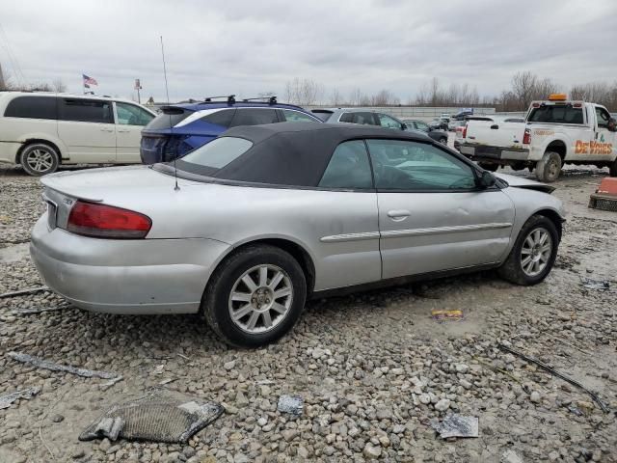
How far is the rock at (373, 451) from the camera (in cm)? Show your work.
Edge pixels: (362, 451), (382, 451)
Real size ≈ 9.6 cm
Size in the image = 382 - 362 = 20 px
Focal length ≈ 490 px
Depth = focal length × real size / size in the image = 490 × 9.6 / 20 = 235.2 cm
